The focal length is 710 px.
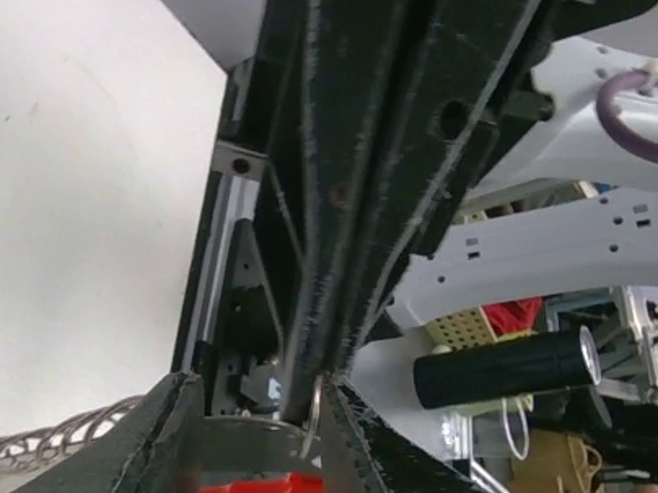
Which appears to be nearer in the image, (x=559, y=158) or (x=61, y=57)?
(x=559, y=158)

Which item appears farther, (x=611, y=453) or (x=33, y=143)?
(x=611, y=453)

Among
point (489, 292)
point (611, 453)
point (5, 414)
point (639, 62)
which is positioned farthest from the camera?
point (611, 453)

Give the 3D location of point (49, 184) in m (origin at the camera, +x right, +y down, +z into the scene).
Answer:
(-0.184, -0.041, 0.455)

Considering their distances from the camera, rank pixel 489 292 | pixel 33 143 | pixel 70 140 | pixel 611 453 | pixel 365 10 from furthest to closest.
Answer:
pixel 611 453 > pixel 489 292 > pixel 70 140 > pixel 33 143 > pixel 365 10

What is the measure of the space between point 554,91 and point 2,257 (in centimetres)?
31.2

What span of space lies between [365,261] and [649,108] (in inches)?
8.92

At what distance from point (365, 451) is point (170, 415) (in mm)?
33

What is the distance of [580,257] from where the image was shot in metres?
0.482

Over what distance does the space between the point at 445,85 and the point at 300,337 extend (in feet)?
0.227

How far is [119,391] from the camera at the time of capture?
0.456 metres

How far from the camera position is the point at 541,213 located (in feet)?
1.643

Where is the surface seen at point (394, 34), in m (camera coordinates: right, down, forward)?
(0.015, -0.049, 0.172)

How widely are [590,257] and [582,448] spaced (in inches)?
137.86

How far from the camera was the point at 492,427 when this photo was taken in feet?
3.105

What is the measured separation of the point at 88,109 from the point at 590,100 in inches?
13.39

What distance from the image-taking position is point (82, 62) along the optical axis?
514mm

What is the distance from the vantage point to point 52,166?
18.16 inches

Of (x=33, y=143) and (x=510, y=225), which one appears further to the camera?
(x=510, y=225)

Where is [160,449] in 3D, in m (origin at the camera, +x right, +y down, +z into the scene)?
(-0.023, 0.028, 0.095)

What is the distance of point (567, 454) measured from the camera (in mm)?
3504

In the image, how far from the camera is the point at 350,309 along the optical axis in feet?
0.556

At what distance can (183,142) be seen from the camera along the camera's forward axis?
59.6 cm
